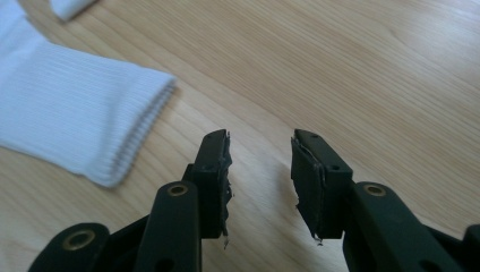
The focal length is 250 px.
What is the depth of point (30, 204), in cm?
12.8
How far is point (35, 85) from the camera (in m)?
0.15
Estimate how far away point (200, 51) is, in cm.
16.1
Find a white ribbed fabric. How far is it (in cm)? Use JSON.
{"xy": [82, 100], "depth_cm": 14.5}
